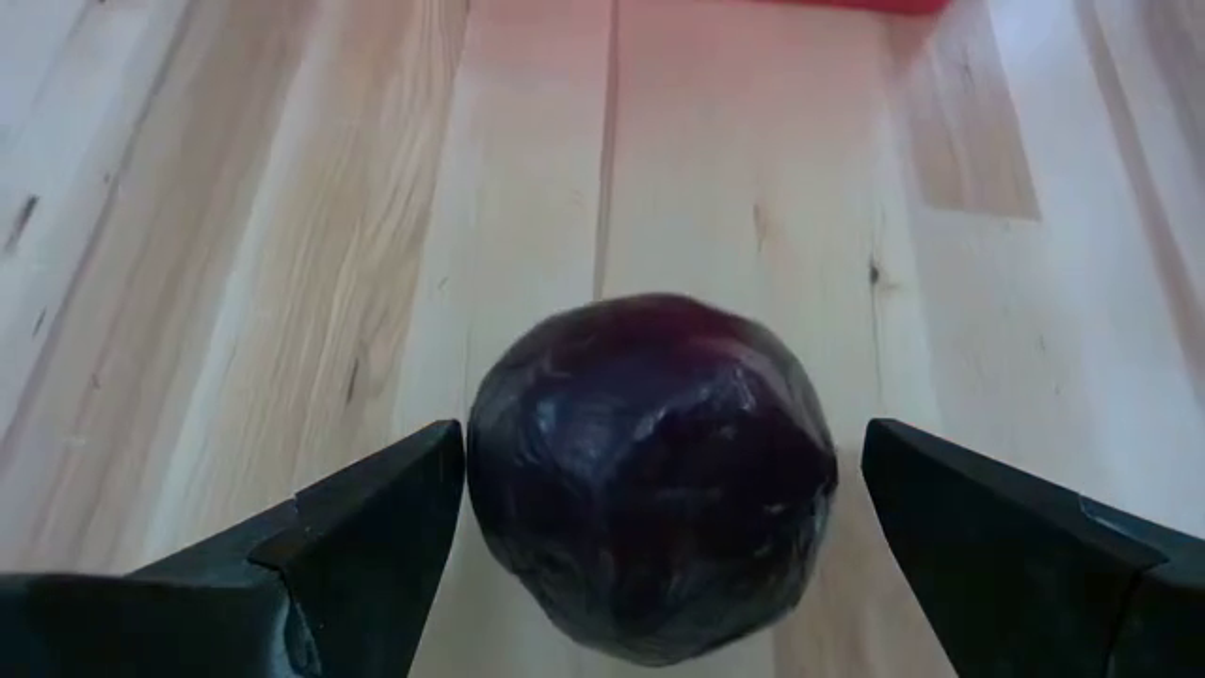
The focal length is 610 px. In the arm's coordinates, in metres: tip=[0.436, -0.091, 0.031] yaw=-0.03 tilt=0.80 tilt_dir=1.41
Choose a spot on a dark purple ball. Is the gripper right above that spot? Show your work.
Dark purple ball: pixel (650, 473)
Spot straight below the gripper: (664, 452)
Offset right in the image ≈ -0.008 m
Offset up in the image ≈ -0.009 m
Image right, in the arm's axes = (cos(yaw), sin(yaw)) = (cos(-0.03), sin(-0.03)) = (1.000, -0.030)
Image up, in the arm's axes = (-sin(yaw), cos(yaw)) = (0.030, 1.000)
Move = offset right × image right + offset up × image up = -0.008 × (1.000, -0.030) + (-0.009) × (0.030, 1.000) = (-0.008, -0.009) m
New position = tip + move = (0.436, -0.091) + (-0.008, -0.009) = (0.428, -0.100) m
Distance to move = √((-0.008)² + (-0.009)²) = 0.012 m
Lined up (within 0.02 m)? 0.012 < 0.02, so yes
